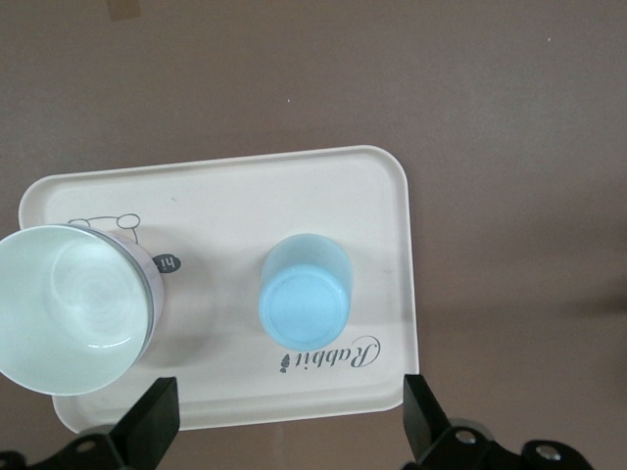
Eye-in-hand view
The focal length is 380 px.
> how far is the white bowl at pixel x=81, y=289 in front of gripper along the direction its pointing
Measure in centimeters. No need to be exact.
13cm
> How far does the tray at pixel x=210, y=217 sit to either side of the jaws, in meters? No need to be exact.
0.08m left
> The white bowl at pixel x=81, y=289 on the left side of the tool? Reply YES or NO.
YES
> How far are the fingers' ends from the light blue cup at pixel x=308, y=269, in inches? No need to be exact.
3in
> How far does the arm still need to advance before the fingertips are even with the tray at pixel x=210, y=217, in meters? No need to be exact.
0.15m
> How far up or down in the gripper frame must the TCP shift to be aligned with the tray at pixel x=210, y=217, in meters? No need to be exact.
0.07m up
